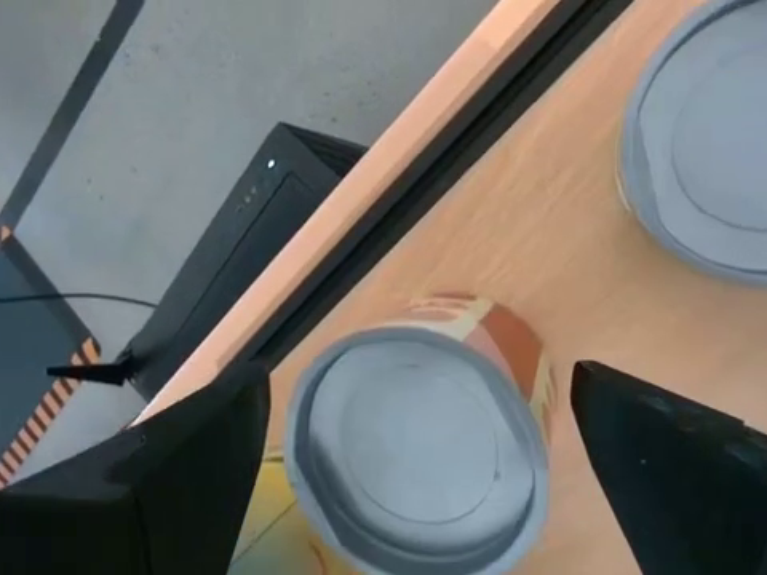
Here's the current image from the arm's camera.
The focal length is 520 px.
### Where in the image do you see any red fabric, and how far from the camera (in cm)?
I can't spot any red fabric.

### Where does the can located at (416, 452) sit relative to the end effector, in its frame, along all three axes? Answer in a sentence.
Relative to the gripper's fingertips, the can located at (416, 452) is positioned 0.2 centimetres to the left, 2.9 centimetres down and 1.3 centimetres forward.

